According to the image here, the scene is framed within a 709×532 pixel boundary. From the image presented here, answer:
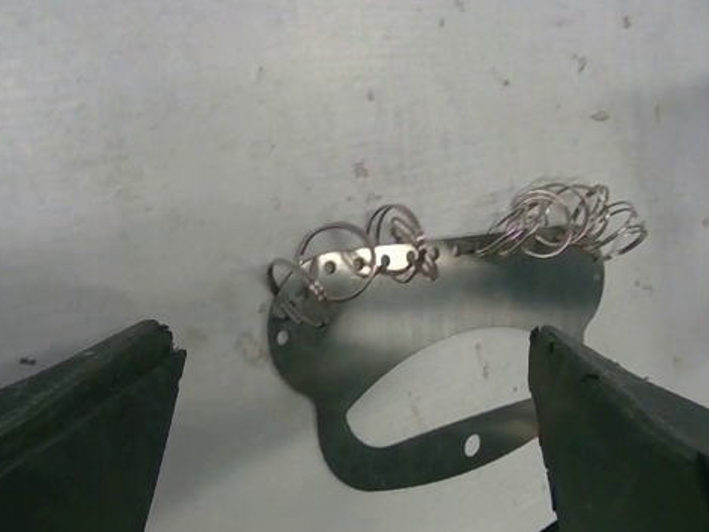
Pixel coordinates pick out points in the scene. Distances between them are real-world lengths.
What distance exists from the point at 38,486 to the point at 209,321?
0.285ft

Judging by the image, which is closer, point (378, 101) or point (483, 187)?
point (378, 101)

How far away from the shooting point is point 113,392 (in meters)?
0.115

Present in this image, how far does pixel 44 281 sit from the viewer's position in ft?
0.501

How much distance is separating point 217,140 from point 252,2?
40mm

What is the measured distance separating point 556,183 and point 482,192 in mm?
40

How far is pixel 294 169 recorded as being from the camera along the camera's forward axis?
187 mm

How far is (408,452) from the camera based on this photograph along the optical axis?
0.216 meters

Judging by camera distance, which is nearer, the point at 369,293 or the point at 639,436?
the point at 639,436

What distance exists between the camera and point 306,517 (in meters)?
0.195

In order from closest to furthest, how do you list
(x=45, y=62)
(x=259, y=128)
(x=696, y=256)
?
1. (x=45, y=62)
2. (x=259, y=128)
3. (x=696, y=256)

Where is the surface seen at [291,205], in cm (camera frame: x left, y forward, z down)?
(1.8, 18.7, -1.7)

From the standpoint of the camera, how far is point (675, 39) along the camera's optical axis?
11.49 inches

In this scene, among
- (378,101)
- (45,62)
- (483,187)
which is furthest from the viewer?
(483,187)

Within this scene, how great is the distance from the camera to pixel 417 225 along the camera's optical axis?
213 millimetres

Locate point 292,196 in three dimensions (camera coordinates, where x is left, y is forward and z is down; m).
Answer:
(0.017, 0.187, -0.020)

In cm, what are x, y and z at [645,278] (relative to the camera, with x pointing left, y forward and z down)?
(-13.0, 28.7, 0.5)

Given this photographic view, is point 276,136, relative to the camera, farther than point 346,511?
No

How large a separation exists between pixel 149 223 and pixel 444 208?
9.9 centimetres

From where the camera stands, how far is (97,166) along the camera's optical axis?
0.158m

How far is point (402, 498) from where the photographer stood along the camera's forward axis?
0.708 ft

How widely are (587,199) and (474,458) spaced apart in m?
0.113

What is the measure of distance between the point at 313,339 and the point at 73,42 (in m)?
0.100
